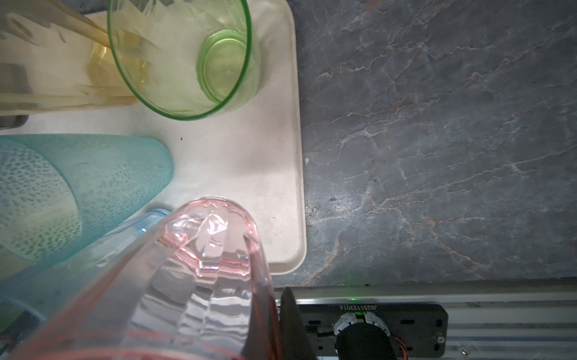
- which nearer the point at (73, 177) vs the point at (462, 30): The point at (73, 177)
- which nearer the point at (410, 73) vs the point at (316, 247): The point at (410, 73)
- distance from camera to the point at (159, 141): 22.5cm
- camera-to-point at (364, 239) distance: 23.2cm
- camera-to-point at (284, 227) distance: 23.4cm
